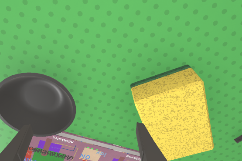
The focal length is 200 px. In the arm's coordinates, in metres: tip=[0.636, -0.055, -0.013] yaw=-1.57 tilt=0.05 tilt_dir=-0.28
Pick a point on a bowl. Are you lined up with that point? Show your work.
Bowl: pixel (34, 103)
Spot straight below the gripper: (89, 68)
Offset right in the image: about -0.059 m
Offset up in the image: about -0.038 m
Image right, in the arm's axes = (cos(yaw), sin(yaw)) = (cos(-1.57), sin(-1.57)) = (0.001, -1.000)
Image up, in the arm's axes = (-sin(yaw), cos(yaw)) = (1.000, 0.001)
Move = offset right * image right + offset up * image up = -0.059 * (0.001, -1.000) + (-0.038) * (1.000, 0.001) = (-0.038, 0.059) m
Target = tip + move = (0.636, -0.055) + (-0.038, 0.059) = (0.598, 0.004) m
Distance to move = sqrt((-0.038)^2 + 0.059^2) = 0.070 m
Lined up (within 0.02 m)? 0.070 >= 0.02, so no
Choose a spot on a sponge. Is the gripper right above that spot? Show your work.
Sponge: pixel (175, 111)
Spot straight below the gripper: (89, 68)
Offset right in the image: about 0.077 m
Offset up in the image: about -0.030 m
Image right, in the arm's axes = (cos(yaw), sin(yaw)) = (cos(-1.57), sin(-1.57)) = (0.001, -1.000)
Image up, in the arm's axes = (-sin(yaw), cos(yaw)) = (1.000, 0.001)
Move = offset right * image right + offset up * image up = 0.077 * (0.001, -1.000) + (-0.030) * (1.000, 0.001) = (-0.030, -0.077) m
Target = tip + move = (0.636, -0.055) + (-0.030, -0.077) = (0.606, -0.132) m
Distance to move = sqrt((-0.030)^2 + (-0.077)^2) = 0.083 m
Lined up (within 0.02 m)? 0.083 >= 0.02, so no
